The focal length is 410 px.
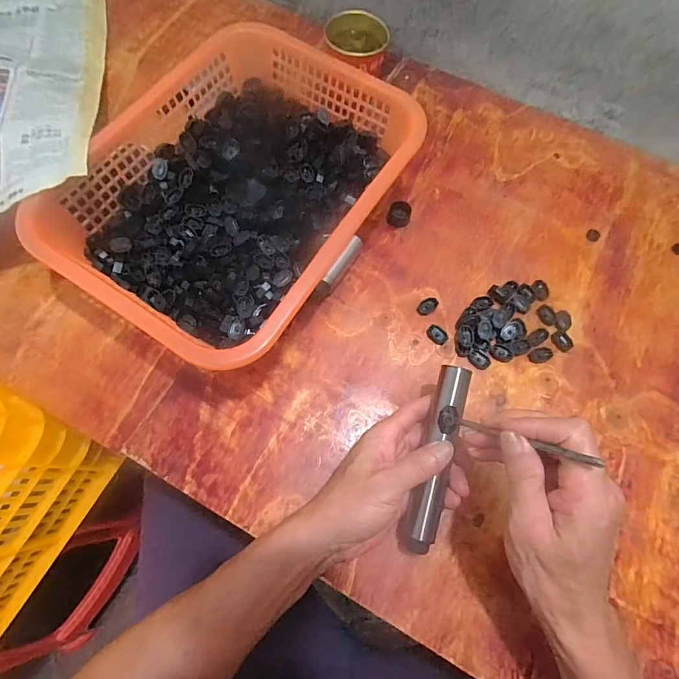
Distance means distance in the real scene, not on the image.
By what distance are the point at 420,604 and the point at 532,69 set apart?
23.32 inches

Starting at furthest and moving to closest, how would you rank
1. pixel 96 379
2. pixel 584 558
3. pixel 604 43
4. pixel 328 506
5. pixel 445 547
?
pixel 604 43, pixel 96 379, pixel 445 547, pixel 328 506, pixel 584 558

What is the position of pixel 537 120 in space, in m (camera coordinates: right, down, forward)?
(0.254, -0.281, 0.523)

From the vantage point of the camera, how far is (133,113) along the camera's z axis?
0.392 meters

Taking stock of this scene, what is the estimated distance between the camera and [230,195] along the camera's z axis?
0.429 metres

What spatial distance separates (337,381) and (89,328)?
0.253m

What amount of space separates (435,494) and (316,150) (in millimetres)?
360

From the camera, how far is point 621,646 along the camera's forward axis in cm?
25.6

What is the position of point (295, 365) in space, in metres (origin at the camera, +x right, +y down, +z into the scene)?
(-0.044, 0.025, 0.404)

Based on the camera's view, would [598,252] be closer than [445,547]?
No

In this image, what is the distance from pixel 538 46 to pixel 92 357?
59.7cm

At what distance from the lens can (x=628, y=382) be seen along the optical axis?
15.95 inches

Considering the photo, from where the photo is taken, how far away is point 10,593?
0.497m

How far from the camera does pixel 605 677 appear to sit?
0.245 m

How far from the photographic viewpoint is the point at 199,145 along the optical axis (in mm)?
430

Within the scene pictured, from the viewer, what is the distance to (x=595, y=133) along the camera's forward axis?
0.522 metres

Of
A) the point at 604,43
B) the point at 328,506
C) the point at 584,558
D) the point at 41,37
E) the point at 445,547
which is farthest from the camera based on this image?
the point at 41,37

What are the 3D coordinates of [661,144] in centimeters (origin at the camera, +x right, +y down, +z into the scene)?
(39.3, -23.8, 49.8)

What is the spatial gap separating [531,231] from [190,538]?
55.9cm

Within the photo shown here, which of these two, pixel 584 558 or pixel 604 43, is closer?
pixel 584 558

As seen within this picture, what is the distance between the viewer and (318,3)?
1.825 ft

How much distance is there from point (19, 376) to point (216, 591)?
27.6 cm
